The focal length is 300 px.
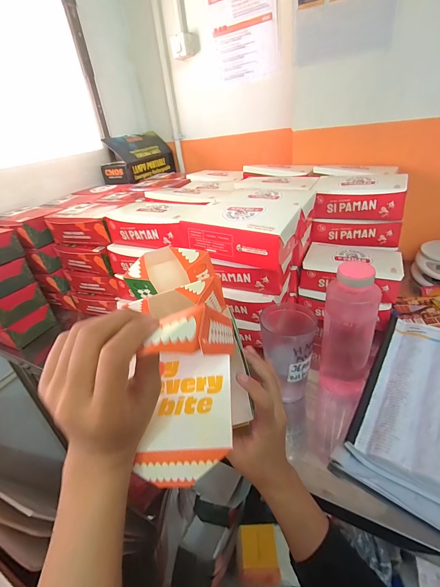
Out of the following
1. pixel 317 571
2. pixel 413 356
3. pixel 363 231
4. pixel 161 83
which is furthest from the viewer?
pixel 161 83

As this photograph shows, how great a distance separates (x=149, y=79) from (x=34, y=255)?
0.770 metres

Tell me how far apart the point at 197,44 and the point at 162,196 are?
0.600 m

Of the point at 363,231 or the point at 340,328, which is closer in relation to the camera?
the point at 340,328

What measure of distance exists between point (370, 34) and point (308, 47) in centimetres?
14.0

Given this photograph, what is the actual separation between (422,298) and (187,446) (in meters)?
0.636

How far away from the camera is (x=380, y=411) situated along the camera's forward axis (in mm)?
410

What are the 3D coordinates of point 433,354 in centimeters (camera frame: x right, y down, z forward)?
(34.6, 9.9, 48.5)

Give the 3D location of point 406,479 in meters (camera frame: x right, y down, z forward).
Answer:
(0.218, 0.217, 0.351)

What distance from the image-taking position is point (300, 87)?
798mm

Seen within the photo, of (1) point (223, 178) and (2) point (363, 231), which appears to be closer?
(2) point (363, 231)

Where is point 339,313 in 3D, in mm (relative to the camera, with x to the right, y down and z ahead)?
(172, 29, 429)

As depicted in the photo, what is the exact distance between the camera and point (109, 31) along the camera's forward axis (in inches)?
36.88

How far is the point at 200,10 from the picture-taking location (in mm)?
863

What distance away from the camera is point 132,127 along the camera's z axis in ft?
3.561

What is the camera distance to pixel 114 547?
0.212 meters

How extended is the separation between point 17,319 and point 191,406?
23.24 inches

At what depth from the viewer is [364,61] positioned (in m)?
0.694

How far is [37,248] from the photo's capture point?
2.261 feet

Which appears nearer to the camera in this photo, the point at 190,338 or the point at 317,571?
the point at 190,338

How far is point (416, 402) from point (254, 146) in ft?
2.727

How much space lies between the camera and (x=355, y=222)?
61.8 centimetres

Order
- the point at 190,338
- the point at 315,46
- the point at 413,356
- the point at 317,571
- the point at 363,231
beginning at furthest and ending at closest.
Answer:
the point at 315,46, the point at 363,231, the point at 413,356, the point at 317,571, the point at 190,338
